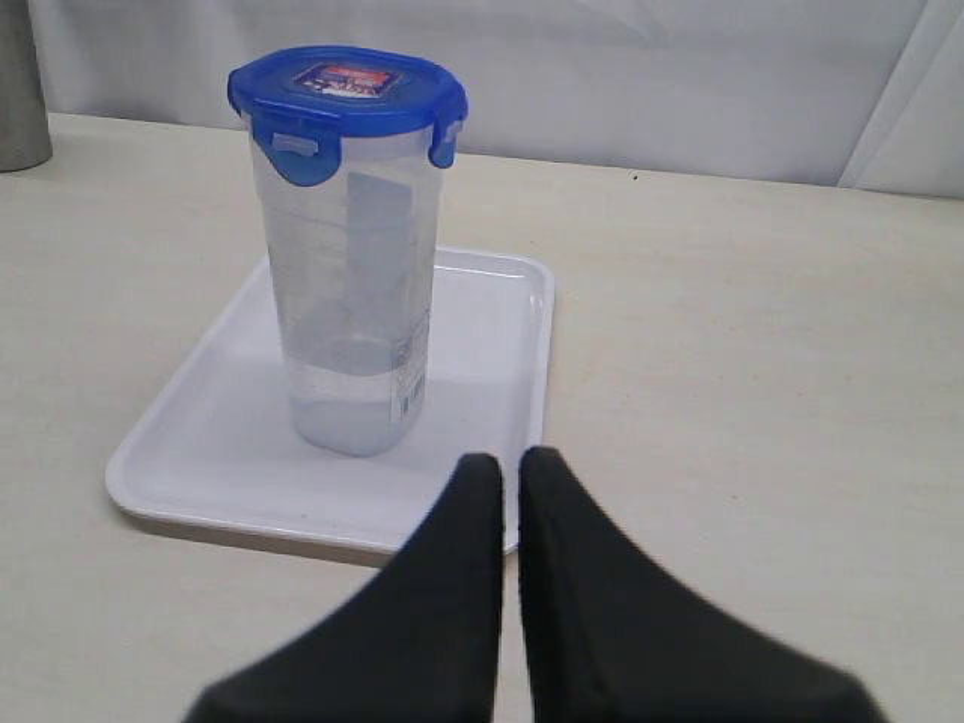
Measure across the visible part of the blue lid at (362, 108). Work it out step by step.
Physical span ≈ 8.2 cm
Edges: (248, 124), (465, 95)
Span in the image = √((465 − 248)² + (124 − 95)²) = 219 px
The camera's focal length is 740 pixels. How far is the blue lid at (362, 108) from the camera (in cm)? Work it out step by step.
Distance = focal length × physical span ÷ span in the image = 740 × 8.2 ÷ 219 = 27.7 cm
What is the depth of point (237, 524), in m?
0.329
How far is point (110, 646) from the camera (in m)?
0.288
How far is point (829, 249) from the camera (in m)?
0.619
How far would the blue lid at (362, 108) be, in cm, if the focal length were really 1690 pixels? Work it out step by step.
Distance = focal length × physical span ÷ span in the image = 1690 × 8.2 ÷ 219 = 63.3 cm
